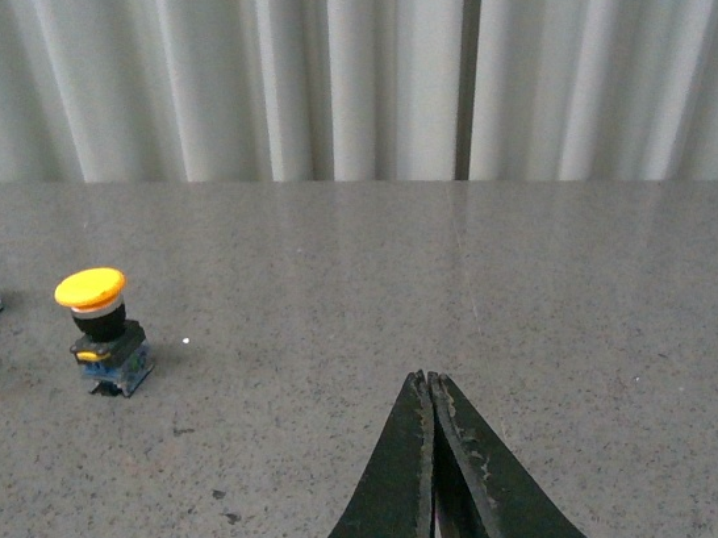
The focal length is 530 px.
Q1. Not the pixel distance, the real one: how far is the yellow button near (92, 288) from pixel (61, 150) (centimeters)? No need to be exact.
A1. approx 52 centimeters

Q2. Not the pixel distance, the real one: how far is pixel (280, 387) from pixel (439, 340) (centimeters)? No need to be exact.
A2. approx 12 centimeters

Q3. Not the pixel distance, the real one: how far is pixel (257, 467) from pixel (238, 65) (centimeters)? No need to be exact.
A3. approx 55 centimeters

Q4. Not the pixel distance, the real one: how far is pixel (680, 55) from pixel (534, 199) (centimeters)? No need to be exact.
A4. approx 24 centimeters

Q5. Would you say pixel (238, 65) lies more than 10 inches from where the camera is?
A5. yes

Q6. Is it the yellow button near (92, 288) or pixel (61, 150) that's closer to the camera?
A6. The nearer one is the yellow button near (92, 288).

